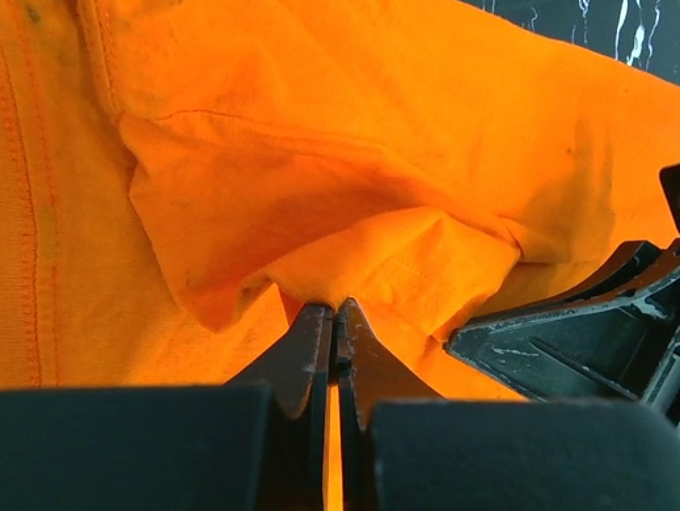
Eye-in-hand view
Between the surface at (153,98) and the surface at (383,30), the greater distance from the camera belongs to the surface at (383,30).
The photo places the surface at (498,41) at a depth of 23.6 cm.
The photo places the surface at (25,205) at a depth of 13.1 cm.
